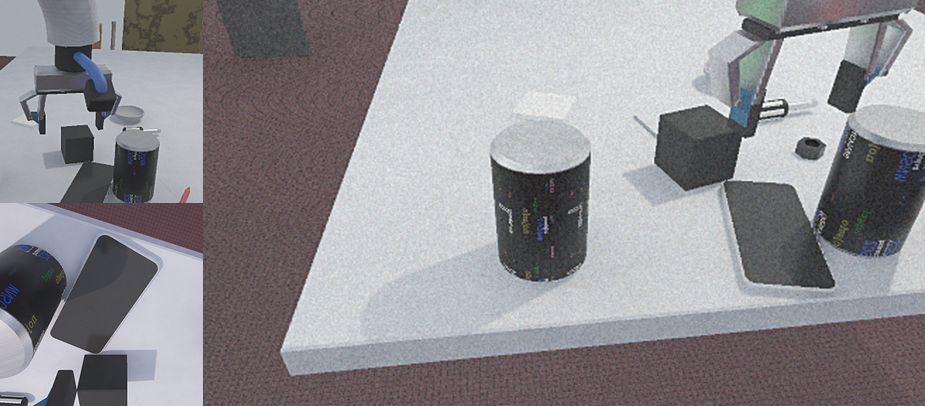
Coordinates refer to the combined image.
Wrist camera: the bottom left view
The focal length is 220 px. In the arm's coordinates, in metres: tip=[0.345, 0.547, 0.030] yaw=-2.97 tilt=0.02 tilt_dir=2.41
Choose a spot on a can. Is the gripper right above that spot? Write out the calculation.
Can: at (24, 304)
Spot straight below the gripper: (136, 284)
Gap right in the image ≈ -0.082 m
Gap up in the image ≈ 0.026 m (measured parallel to the ground, though from here the point appears below the landing spot)
Image right, in the arm's axes = (cos(yaw), sin(yaw)) = (cos(-2.97), sin(-2.97)) = (-0.985, -0.171)
Image up, in the arm's axes = (-sin(yaw), cos(yaw)) = (0.171, -0.985)
Move = gap right × image right + gap up × image up = -0.082 × (-0.985, -0.171) + 0.026 × (0.171, -0.985) = (0.085, -0.012) m
New position = tip + move = (0.345, 0.547) + (0.085, -0.012) = (0.430, 0.535) m
Distance to move = √(0.085² + (-0.012)²) = 0.086 m
Lined up (within 0.02 m)? 0.086 ≥ 0.02, so no
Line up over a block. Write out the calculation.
Block: at (103, 380)
Spot straight below the gripper: (136, 284)
Gap right in the image ≈ -0.041 m
Gap up in the image ≈ -0.111 m
Image right, in the arm's axes = (cos(yaw), sin(yaw)) = (cos(-2.97), sin(-2.97)) = (-0.985, -0.171)
Image up, in the arm's axes = (-sin(yaw), cos(yaw)) = (0.171, -0.985)
Move = gap right × image right + gap up × image up = -0.041 × (-0.985, -0.171) + (-0.111) × (0.171, -0.985) = (0.021, 0.116) m
New position = tip + move = (0.345, 0.547) + (0.021, 0.116) = (0.366, 0.663) m
Distance to move = √(0.021² + 0.116²) = 0.118 m
Lined up to begin with (within 0.02 m)? 0.118 ≥ 0.02, so no
